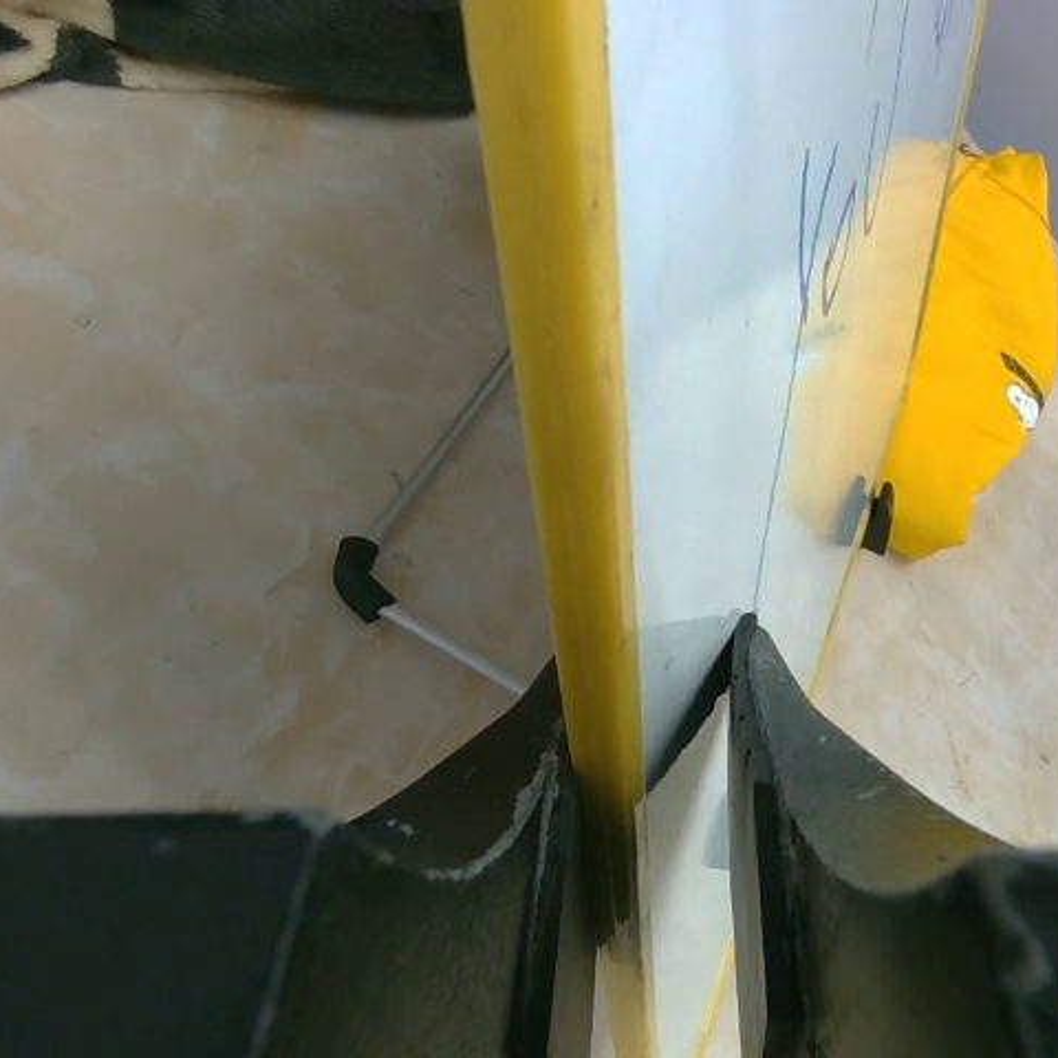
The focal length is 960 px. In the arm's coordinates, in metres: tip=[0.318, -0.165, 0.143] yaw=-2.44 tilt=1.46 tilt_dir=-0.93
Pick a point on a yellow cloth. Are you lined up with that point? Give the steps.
Yellow cloth: at (988, 351)
Spot straight below the gripper: (664, 652)
Offset right in the image ≈ 0.247 m
Offset up in the image ≈ 0.271 m
Image right, in the arm's axes = (cos(yaw), sin(yaw)) = (cos(-2.44), sin(-2.44)) = (-0.764, -0.645)
Image up, in the arm's axes = (-sin(yaw), cos(yaw)) = (0.645, -0.764)
Move = offset right × image right + offset up × image up = 0.247 × (-0.764, -0.645) + 0.271 × (0.645, -0.764) = (-0.014, -0.366) m
Target = tip + move = (0.318, -0.165) + (-0.014, -0.366) = (0.304, -0.531) m
Distance to move = √((-0.014)² + (-0.366)²) = 0.366 m
Lined up (within 0.02 m)? 0.366 ≥ 0.02, so no
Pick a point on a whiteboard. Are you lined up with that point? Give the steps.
Whiteboard: at (787, 100)
Spot straight below the gripper: (664, 652)
Offset right in the image ≈ -0.026 m (as if seen from straight overhead; perspective puts the point's pixel right of the landing spot)
Offset up in the image ≈ 0.028 m
Image right, in the arm's axes = (cos(yaw), sin(yaw)) = (cos(-2.44), sin(-2.44)) = (-0.764, -0.645)
Image up, in the arm's axes = (-sin(yaw), cos(yaw)) = (0.645, -0.764)
Move = offset right × image right + offset up × image up = -0.026 × (-0.764, -0.645) + 0.028 × (0.645, -0.764) = (0.038, -0.005) m
Target = tip + move = (0.318, -0.165) + (0.038, -0.005) = (0.356, -0.170) m
Distance to move = √(0.038² + (-0.005)²) = 0.038 m
Lined up (within 0.02 m)? 0.038 ≥ 0.02, so no
